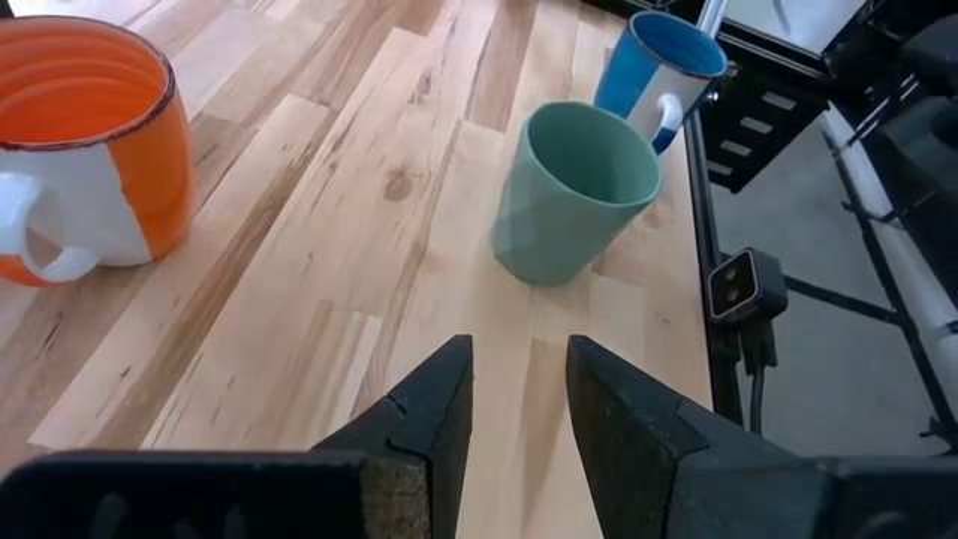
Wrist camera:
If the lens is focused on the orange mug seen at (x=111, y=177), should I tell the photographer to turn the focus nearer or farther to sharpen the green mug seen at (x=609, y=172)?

Farther

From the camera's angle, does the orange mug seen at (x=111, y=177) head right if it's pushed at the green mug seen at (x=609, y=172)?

Yes

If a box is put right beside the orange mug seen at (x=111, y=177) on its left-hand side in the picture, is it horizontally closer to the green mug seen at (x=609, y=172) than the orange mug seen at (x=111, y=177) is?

No

